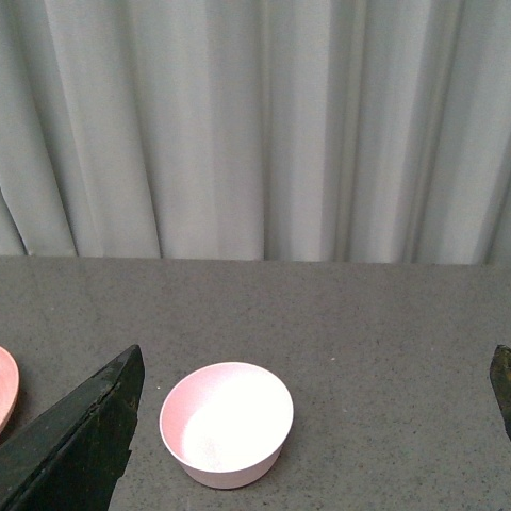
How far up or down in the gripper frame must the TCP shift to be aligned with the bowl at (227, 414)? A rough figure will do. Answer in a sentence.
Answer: Shift 276 millimeters down to line up.
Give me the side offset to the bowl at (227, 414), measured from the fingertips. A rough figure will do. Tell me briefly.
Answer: For the bowl at (227, 414): 56 millimeters to the left.
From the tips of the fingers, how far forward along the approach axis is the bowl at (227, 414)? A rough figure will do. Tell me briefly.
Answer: 213 millimeters.
